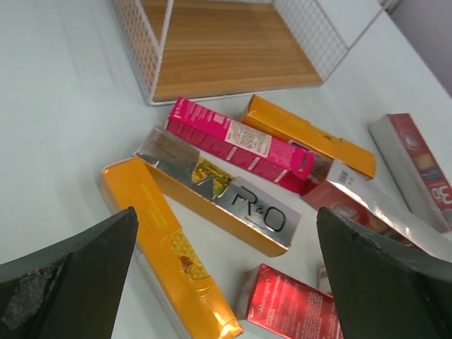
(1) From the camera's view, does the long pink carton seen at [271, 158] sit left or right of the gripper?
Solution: right
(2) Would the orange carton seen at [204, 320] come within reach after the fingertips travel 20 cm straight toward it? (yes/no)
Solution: yes
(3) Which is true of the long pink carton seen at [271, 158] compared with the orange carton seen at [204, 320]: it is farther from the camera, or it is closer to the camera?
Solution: farther
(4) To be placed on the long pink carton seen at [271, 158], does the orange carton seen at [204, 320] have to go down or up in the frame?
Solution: up
